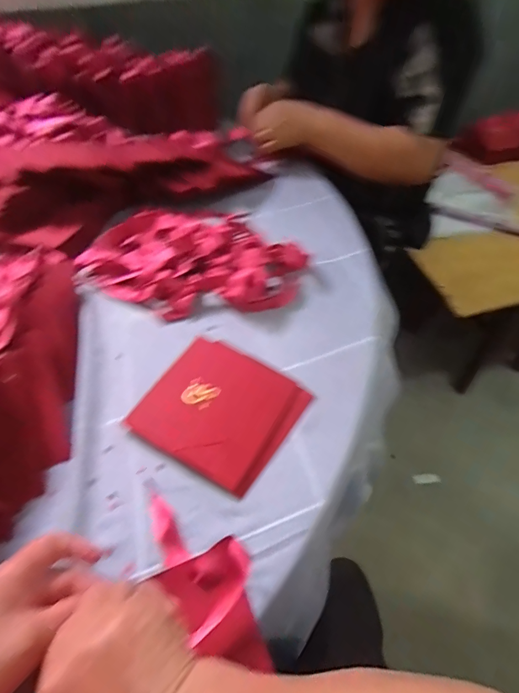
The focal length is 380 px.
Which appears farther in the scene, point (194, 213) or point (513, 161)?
point (513, 161)

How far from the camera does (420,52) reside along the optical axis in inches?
25.88

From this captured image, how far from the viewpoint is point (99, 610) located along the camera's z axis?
23.1 centimetres

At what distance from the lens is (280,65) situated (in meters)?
0.94

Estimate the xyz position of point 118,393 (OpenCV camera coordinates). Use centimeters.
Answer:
(-16.4, 5.4, 44.2)

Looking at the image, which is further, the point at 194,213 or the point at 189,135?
the point at 189,135

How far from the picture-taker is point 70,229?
613 millimetres

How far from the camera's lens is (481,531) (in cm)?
108.6

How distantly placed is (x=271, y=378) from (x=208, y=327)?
0.392ft

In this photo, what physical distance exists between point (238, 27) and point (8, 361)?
36.24 inches

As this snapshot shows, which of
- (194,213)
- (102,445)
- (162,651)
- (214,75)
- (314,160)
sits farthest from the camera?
(214,75)

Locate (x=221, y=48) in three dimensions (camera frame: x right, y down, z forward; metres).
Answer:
(-0.088, -0.691, 0.879)

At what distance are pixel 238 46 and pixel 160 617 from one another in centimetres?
109.0

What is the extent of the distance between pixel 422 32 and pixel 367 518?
126.9 cm

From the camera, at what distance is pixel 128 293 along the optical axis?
0.53m

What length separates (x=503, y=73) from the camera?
1197mm

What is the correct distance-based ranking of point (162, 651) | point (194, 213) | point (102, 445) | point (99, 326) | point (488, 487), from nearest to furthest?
point (162, 651)
point (102, 445)
point (99, 326)
point (194, 213)
point (488, 487)

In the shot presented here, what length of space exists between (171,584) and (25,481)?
6.54 inches

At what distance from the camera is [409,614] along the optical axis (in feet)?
3.61

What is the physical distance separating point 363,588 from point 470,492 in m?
0.61

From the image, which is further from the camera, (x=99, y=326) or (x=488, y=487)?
(x=488, y=487)

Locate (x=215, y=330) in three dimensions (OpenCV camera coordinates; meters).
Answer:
(-0.057, -0.020, 0.485)

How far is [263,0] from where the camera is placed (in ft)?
2.76
